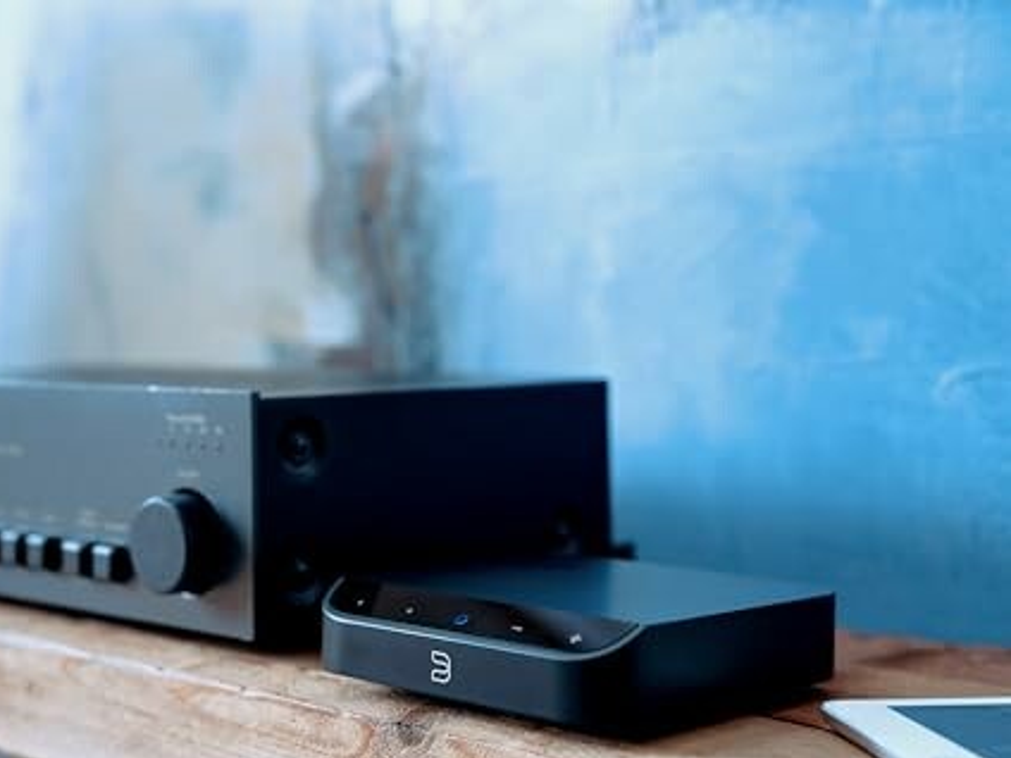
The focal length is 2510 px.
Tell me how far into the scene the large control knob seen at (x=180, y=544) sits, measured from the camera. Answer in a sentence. The depth is 4.2 ft.
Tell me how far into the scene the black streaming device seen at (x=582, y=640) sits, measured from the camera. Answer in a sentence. The depth is 3.7 ft.
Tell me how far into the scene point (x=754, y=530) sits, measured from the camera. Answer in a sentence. The depth is 5.0 ft.
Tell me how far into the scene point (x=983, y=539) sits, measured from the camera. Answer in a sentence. The depth is 4.6 ft.
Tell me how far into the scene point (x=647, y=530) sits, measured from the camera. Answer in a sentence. The depth is 5.2 ft.
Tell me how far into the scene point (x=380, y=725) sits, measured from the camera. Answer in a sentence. The depth is 3.8 ft.
